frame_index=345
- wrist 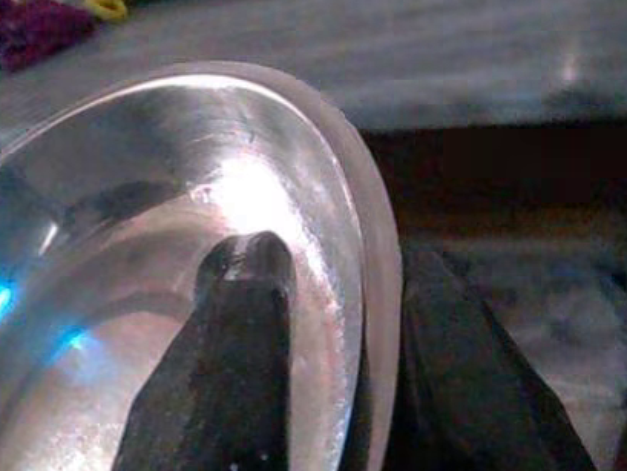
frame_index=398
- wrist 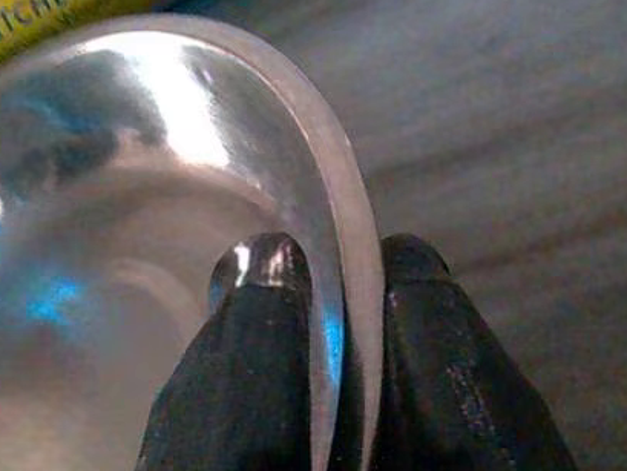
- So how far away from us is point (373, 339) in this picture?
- 77 mm
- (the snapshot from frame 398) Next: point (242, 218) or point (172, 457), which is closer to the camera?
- Point (172, 457)
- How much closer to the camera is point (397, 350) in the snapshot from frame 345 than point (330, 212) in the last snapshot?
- 27 mm
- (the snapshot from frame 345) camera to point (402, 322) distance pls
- 75 mm
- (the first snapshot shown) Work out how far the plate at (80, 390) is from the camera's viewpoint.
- 160 mm
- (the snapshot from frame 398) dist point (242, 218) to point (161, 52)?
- 39 mm
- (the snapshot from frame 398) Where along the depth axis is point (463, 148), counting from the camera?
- 133 mm
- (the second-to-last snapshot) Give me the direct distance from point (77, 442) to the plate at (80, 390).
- 15 mm
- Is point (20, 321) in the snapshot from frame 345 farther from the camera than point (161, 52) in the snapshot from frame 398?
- Yep
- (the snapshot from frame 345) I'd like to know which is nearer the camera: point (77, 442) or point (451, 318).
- Point (451, 318)
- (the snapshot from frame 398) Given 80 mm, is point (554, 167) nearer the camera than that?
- Nope
